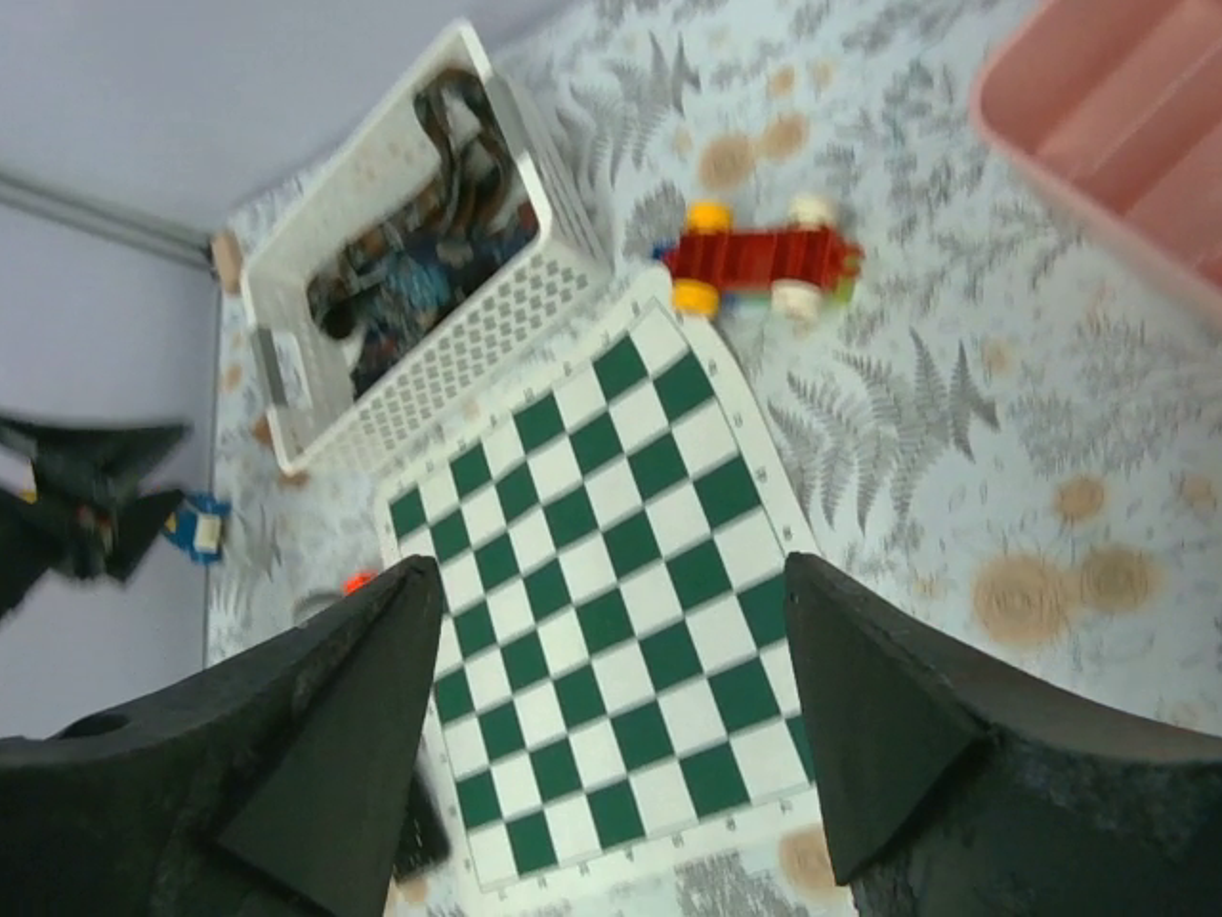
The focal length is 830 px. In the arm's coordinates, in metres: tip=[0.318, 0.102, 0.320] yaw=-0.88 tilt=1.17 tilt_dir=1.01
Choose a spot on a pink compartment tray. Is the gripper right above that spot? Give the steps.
Pink compartment tray: pixel (1200, 119)
Going straight down, the gripper lands at: (1000, 602)
Offset right in the image ≈ 0.105 m
Offset up in the image ≈ 0.207 m
Image right, in the arm's axes = (cos(yaw), sin(yaw)) = (cos(-0.88), sin(-0.88)) = (0.637, -0.771)
Image up, in the arm's axes = (-sin(yaw), cos(yaw)) = (0.771, 0.637)
Move = offset right × image right + offset up × image up = 0.105 × (0.637, -0.771) + 0.207 × (0.771, 0.637) = (0.226, 0.051) m
Target = tip + move = (0.318, 0.102) + (0.226, 0.051) = (0.544, 0.153) m
Length of the move = √(0.226² + 0.051²) = 0.232 m
Lined up (within 0.02 m)? 0.232 ≥ 0.02, so no
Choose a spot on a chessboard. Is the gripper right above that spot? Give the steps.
Chessboard: pixel (604, 514)
Going straight down, the gripper lands at: (1000, 602)
Offset right in the image ≈ -0.236 m
Offset up in the image ≈ 0.061 m
Image right, in the arm's axes = (cos(yaw), sin(yaw)) = (cos(-0.88), sin(-0.88)) = (0.637, -0.771)
Image up, in the arm's axes = (-sin(yaw), cos(yaw)) = (0.771, 0.637)
Move = offset right × image right + offset up × image up = -0.236 × (0.637, -0.771) + 0.061 × (0.771, 0.637) = (-0.103, 0.221) m
Target = tip + move = (0.318, 0.102) + (-0.103, 0.221) = (0.215, 0.323) m
Length of the move = √((-0.103)² + 0.221²) = 0.244 m
Lined up (within 0.02 m)? 0.244 ≥ 0.02, so no
